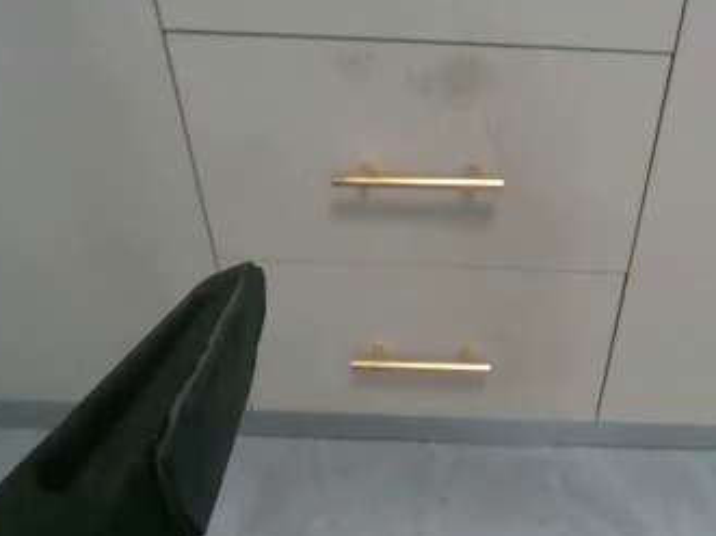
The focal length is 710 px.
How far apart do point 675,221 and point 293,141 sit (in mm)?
374

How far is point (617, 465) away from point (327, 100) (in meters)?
0.58

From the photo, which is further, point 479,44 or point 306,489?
point 306,489

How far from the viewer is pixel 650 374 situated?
2.614ft

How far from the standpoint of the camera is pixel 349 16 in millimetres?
575

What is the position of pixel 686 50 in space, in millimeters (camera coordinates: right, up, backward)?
(273, 183, -551)

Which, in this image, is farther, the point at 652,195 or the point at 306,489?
the point at 306,489

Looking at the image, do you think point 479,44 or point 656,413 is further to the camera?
point 656,413

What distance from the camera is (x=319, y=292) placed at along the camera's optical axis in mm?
768

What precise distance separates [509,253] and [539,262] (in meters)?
0.03

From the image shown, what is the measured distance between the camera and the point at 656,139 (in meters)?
0.60

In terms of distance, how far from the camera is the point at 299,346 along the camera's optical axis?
2.714 feet

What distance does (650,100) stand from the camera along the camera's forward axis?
581 millimetres

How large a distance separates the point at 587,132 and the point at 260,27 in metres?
0.29

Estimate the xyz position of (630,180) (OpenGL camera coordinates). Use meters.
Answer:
(0.257, 0.084, -0.633)

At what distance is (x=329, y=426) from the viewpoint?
936mm

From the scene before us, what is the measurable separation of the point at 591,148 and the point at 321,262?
295 millimetres

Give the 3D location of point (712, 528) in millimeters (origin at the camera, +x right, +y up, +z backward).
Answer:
(426, -315, -773)

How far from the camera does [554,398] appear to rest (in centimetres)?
83.6

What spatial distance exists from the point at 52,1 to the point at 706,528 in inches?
33.49

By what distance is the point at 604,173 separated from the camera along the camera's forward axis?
0.63m
